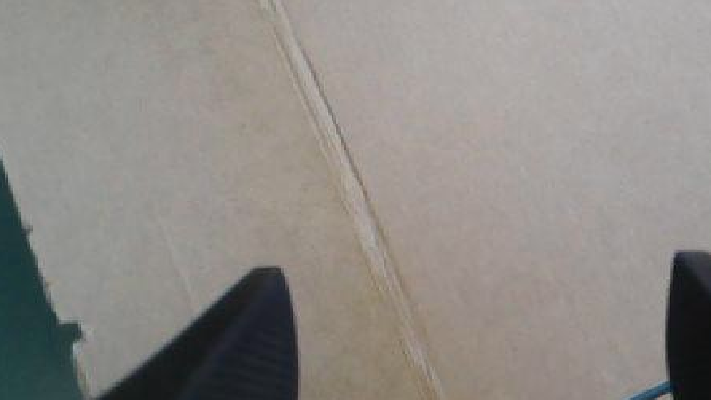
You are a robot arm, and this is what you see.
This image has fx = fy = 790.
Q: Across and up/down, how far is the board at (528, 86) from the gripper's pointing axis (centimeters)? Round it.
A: Move the gripper 2 cm right and 3 cm down.
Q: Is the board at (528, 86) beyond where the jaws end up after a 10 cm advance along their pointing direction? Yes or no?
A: Yes
